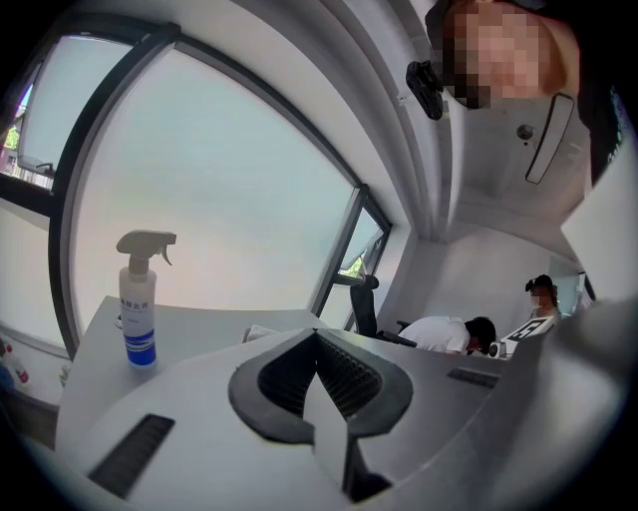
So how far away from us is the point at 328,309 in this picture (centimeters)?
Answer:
approximately 154.3 cm
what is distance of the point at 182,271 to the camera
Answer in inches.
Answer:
approximately 22.5 in
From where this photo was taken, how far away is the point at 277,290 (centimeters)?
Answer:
approximately 101.6 cm
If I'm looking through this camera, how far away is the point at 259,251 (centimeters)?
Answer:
approximately 84.0 cm
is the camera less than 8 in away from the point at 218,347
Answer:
no
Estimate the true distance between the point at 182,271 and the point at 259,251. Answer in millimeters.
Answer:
approximately 417 mm
